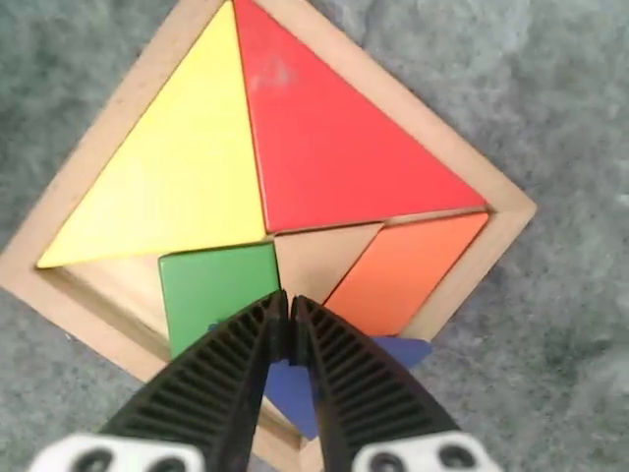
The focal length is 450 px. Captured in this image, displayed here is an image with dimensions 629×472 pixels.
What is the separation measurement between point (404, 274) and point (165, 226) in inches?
2.97

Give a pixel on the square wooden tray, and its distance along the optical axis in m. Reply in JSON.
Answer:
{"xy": [512, 210], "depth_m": 0.141}

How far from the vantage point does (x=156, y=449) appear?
7.3 centimetres

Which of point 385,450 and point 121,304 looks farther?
point 121,304

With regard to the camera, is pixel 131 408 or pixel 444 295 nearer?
pixel 131 408

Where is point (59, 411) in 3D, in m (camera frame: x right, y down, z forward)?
(-0.085, 0.062, 0.153)

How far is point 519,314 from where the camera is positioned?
6.13 inches

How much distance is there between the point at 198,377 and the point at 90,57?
4.05 inches

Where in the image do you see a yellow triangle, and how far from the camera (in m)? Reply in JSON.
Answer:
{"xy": [166, 187], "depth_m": 0.133}

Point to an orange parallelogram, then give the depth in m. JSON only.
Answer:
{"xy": [408, 265], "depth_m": 0.141}

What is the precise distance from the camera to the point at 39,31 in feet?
0.439

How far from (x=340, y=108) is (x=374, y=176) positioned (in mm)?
23

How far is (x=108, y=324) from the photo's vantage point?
0.459 ft

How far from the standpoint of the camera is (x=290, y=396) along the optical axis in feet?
0.442

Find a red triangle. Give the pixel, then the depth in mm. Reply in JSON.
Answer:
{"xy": [334, 147], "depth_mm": 134}

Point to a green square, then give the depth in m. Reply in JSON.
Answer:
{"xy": [216, 290], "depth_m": 0.139}

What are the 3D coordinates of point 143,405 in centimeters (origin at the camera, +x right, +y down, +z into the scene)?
(-3.1, 3.3, 8.4)

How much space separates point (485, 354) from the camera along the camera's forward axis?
15.7 centimetres

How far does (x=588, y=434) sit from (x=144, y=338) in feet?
0.531

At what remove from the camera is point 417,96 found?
0.467ft

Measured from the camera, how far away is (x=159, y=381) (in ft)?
0.294

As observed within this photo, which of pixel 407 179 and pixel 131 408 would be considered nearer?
pixel 131 408
